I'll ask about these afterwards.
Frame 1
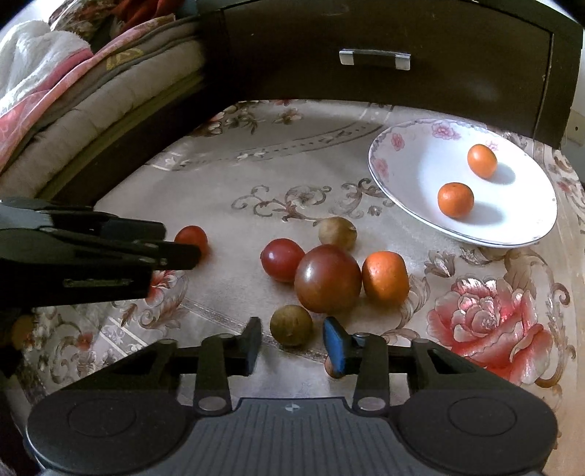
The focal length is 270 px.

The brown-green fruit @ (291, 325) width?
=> roughly 0.026 m
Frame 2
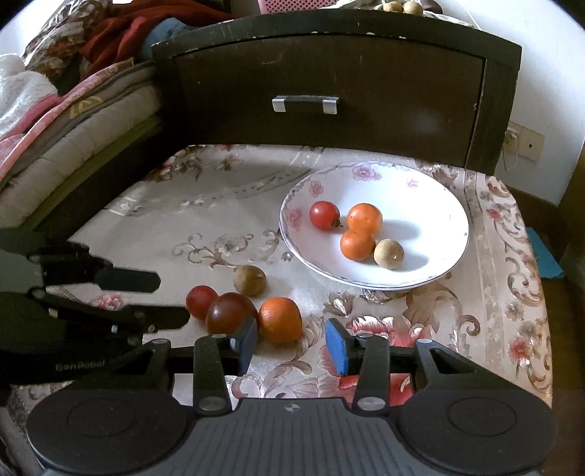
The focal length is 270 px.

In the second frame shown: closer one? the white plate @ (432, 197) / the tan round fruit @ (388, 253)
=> Closer: the tan round fruit
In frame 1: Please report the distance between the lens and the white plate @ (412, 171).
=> 0.235 m.
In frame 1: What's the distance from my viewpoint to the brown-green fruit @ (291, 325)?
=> Maybe 0.150 m.
